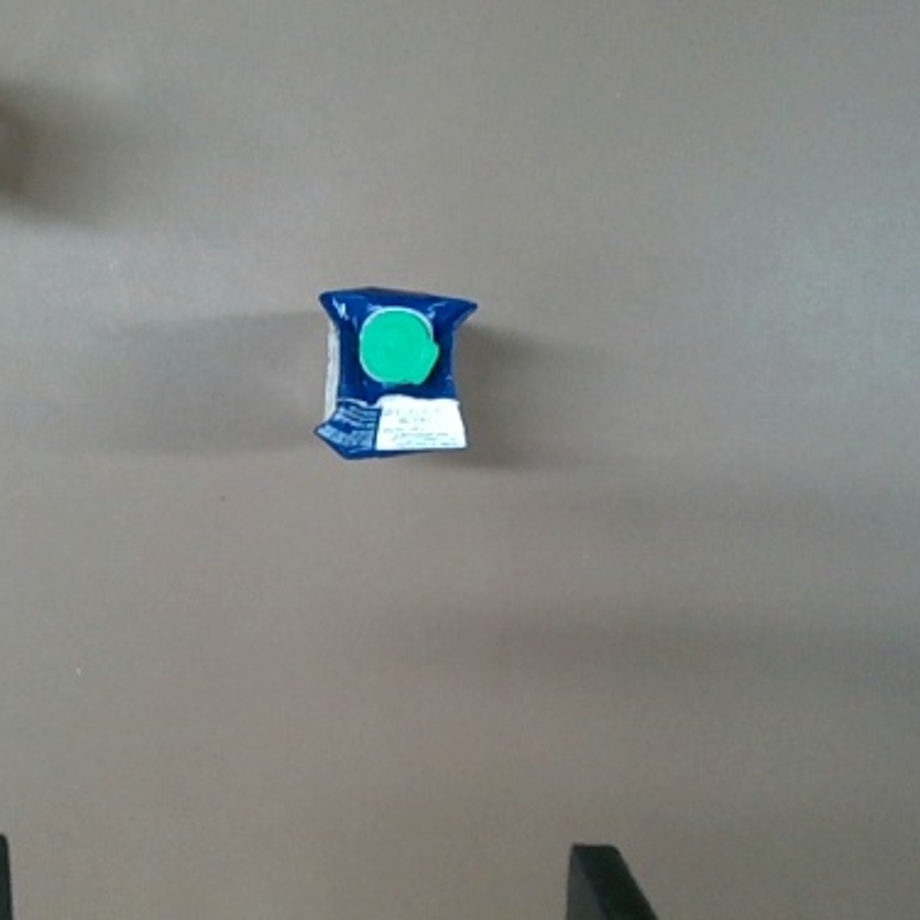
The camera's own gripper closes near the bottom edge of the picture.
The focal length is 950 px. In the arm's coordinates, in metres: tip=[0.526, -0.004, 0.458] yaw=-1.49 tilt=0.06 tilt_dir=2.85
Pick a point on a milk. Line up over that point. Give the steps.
Milk: at (400, 375)
Spot straight below the gripper: (351, 530)
Gap right in the image: about 0.028 m
Gap up in the image: about 0.095 m
Image right, in the arm's axes = (cos(yaw), sin(yaw)) = (cos(-1.49), sin(-1.49)) = (0.081, -0.997)
Image up, in the arm's axes = (-sin(yaw), cos(yaw)) = (0.997, 0.081)
Move = gap right * image right + gap up * image up = 0.028 * (0.081, -0.997) + 0.095 * (0.997, 0.081) = (0.097, -0.020) m
Goal = tip + move = (0.526, -0.004) + (0.097, -0.020) = (0.623, -0.024) m
Length of the move = sqrt(0.097^2 + (-0.020)^2) = 0.099 m
Lined up to begin with (within 0.02 m)? 0.099 >= 0.02, so no
